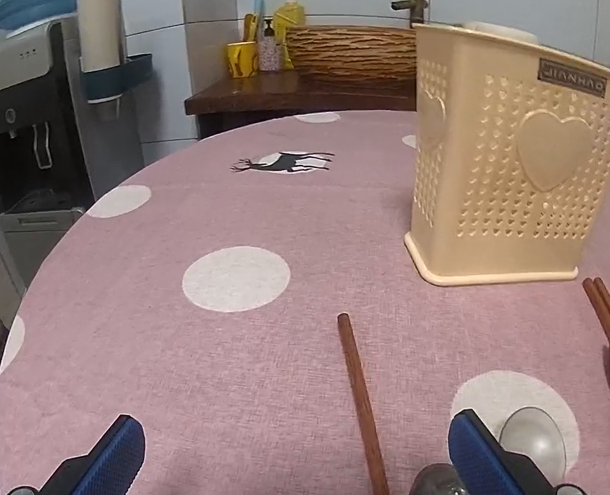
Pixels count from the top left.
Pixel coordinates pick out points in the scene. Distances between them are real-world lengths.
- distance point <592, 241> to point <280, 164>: 32 centimetres
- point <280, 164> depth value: 41 centimetres
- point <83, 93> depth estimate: 66 centimetres
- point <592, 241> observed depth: 29 centimetres
